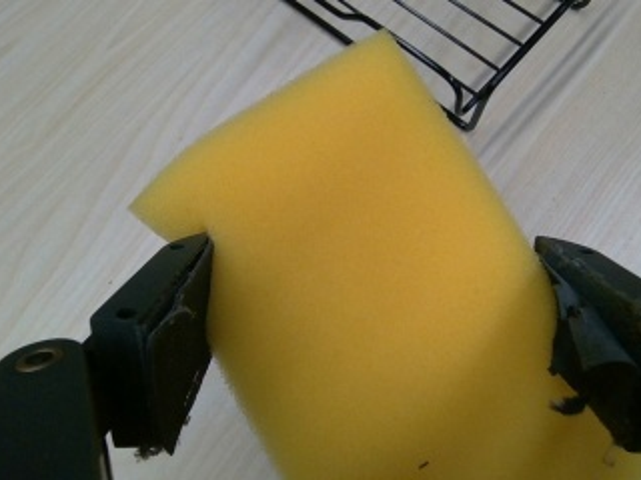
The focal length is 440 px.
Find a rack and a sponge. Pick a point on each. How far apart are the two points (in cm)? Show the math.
Rack: at (501, 25), depth ≈ 25.5 cm
Sponge: at (381, 305), depth ≈ 9.0 cm
Gap in the image plane ≈ 16.6 cm
Depth gap = 25.5 − 9.0 = 16.5 cm
Straight-line distance = √(gap in the image plane² + depth gap²) = √(16.6² + 16.5²) = 23.4 cm
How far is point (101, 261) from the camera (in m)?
0.231
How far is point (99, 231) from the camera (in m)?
0.236
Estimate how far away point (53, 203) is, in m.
0.242
